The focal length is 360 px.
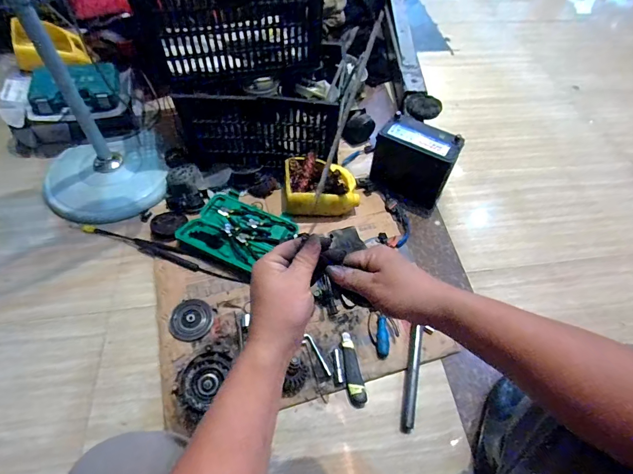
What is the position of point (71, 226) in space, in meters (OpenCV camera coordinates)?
(-0.727, -0.031, 1.086)

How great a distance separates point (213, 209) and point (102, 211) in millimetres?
337

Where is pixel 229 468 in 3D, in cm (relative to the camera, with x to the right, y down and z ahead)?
(-6.8, 18.1, 28.4)

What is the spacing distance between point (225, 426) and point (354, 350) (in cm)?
61.6

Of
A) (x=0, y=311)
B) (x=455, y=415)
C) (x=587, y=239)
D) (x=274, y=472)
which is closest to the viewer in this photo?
(x=274, y=472)

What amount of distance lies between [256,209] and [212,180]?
178 mm

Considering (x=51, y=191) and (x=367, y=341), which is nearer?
(x=367, y=341)

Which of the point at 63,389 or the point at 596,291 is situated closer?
the point at 63,389

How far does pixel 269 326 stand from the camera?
33.8 centimetres

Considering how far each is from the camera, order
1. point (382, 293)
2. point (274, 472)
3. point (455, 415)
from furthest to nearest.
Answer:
point (455, 415) → point (274, 472) → point (382, 293)

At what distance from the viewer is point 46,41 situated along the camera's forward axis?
850 mm

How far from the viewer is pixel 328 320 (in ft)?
3.051

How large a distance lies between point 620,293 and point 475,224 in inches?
19.42

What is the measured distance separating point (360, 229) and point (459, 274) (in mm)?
317

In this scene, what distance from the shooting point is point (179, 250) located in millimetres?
1020

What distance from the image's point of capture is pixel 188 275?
3.230ft

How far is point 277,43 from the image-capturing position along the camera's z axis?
1.011 metres

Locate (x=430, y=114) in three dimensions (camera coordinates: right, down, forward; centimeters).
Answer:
(40.9, -43.7, 127.8)

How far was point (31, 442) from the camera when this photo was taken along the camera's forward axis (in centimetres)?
76.5

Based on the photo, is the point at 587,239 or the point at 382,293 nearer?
the point at 382,293

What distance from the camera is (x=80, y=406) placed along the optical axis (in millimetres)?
810

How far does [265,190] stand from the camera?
1153 mm

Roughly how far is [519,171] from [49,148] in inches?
66.70
